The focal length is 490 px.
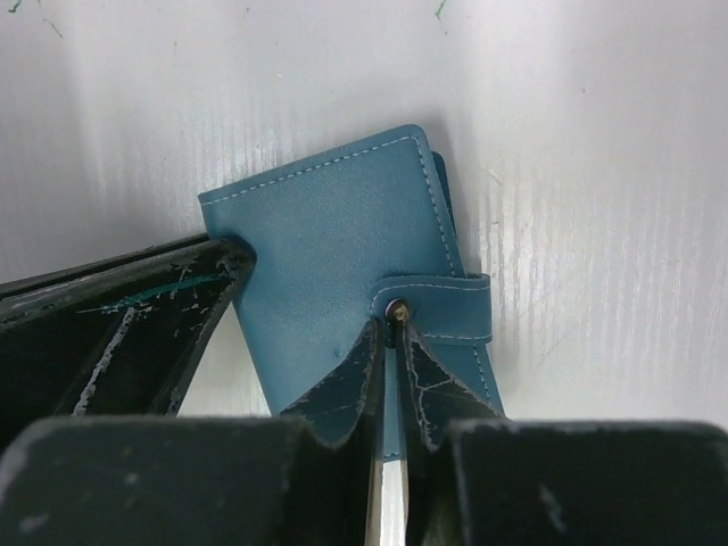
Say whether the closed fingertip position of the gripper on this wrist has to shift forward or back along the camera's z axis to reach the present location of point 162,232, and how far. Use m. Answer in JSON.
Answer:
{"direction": "forward", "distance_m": 0.026}

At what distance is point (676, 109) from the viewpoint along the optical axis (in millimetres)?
144

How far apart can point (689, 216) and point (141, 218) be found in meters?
0.18

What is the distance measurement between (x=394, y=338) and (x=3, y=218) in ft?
0.49

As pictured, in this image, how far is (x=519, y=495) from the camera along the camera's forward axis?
3.1cm

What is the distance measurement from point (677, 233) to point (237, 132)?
0.15m

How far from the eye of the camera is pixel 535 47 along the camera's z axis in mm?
146

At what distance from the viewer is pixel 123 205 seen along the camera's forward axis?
0.17 m

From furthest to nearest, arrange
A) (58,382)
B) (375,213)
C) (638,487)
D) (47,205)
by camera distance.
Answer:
1. (47,205)
2. (375,213)
3. (58,382)
4. (638,487)

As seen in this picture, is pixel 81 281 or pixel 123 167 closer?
pixel 81 281

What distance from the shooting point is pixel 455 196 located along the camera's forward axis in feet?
0.52

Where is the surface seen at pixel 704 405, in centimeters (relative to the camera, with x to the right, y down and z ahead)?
(12.1, 4.7, 16.5)

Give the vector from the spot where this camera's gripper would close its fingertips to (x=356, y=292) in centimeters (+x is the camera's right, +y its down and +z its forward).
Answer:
(-1.0, -1.1, 1.1)

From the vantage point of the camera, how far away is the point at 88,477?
0.03 m

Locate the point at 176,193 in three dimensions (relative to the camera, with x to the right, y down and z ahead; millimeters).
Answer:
(-63, -27, 171)

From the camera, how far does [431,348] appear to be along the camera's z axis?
0.522 ft

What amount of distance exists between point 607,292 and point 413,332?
75mm

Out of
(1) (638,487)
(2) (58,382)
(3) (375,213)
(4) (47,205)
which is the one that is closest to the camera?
(1) (638,487)

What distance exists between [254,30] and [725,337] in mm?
185

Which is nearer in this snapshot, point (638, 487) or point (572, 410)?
point (638, 487)

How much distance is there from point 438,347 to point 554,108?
8.4 cm

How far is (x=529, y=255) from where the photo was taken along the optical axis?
161 mm

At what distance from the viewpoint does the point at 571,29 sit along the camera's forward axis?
143 mm

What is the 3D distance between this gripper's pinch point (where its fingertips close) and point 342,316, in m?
0.02

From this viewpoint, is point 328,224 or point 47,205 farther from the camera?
point 47,205

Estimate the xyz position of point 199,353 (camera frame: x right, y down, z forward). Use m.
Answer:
(-0.050, 0.024, 0.153)

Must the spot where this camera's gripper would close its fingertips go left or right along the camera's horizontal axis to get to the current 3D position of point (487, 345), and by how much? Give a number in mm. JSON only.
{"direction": "right", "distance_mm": 35}
